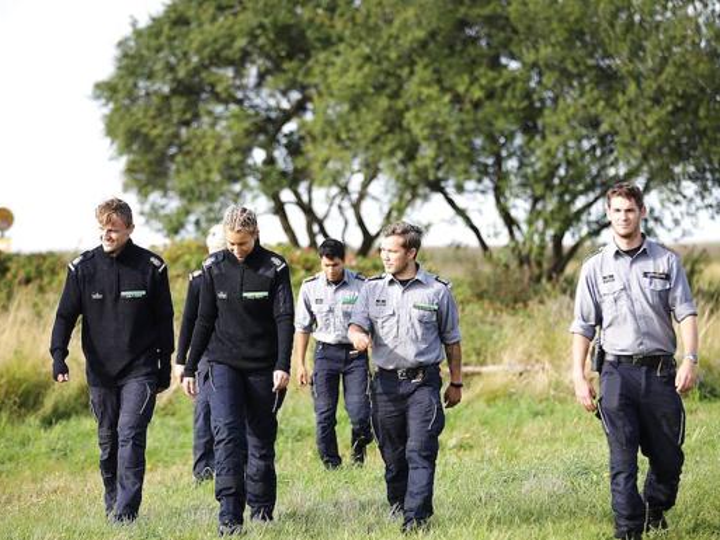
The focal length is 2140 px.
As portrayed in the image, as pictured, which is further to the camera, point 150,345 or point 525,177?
point 525,177

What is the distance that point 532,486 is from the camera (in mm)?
16377

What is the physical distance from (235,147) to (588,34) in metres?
17.3

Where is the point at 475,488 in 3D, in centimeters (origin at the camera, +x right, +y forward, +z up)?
(90, 1663, -170)

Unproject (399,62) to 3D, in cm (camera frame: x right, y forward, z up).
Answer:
(98, 5321, 517)

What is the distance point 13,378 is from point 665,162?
22.0m

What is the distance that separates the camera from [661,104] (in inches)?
1786

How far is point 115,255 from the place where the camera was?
15.6 m

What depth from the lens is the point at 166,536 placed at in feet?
43.7

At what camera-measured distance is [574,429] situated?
23913mm

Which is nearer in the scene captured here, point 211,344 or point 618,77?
point 211,344

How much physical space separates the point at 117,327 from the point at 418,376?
103 inches

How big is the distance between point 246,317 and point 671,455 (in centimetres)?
317

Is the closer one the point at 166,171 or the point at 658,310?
the point at 658,310

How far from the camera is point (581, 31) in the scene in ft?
158

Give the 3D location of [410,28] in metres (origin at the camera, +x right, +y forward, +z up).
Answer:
(1.24, 52.43, 5.92)

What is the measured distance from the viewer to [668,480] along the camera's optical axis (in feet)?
43.2

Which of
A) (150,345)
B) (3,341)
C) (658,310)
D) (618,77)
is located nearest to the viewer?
(658,310)

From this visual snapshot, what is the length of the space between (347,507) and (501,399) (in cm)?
1235

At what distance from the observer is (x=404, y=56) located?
5324cm

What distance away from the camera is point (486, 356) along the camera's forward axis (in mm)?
30857

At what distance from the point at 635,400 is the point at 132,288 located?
4.24 meters

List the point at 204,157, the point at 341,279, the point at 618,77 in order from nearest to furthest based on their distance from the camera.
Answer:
the point at 341,279
the point at 618,77
the point at 204,157
